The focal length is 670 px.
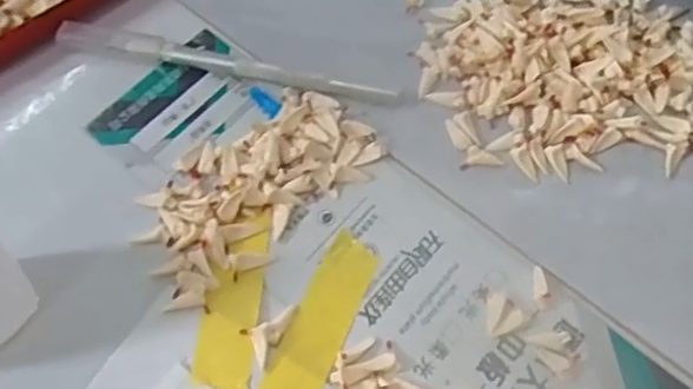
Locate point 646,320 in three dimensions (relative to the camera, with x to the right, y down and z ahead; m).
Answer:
(0.108, 0.045, 0.241)

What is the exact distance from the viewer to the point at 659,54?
28.5 cm

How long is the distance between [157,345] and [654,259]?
18.3 cm

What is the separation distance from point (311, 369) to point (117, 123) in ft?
0.419

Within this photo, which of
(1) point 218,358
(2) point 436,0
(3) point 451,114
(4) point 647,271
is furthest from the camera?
(2) point 436,0

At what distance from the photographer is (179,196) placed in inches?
9.98

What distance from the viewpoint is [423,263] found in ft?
0.817

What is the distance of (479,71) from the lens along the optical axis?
10.94 inches

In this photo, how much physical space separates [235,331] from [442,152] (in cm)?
10.7

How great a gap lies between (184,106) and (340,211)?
0.080 metres

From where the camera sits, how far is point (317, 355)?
23.0 centimetres

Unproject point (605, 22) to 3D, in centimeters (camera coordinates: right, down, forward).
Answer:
(11.3, -7.5, 29.2)

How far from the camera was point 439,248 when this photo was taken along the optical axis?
0.827 feet

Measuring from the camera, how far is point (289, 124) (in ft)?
0.872

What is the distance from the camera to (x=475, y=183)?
0.863 feet

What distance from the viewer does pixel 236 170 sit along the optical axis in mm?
257

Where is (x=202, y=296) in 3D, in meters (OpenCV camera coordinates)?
(-0.051, 0.036, 0.236)

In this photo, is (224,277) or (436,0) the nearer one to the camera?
(224,277)

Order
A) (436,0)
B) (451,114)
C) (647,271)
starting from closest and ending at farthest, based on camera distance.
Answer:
(647,271), (451,114), (436,0)

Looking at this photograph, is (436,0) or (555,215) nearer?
(555,215)

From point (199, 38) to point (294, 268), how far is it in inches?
4.53

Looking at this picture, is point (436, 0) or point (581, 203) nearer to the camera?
point (581, 203)
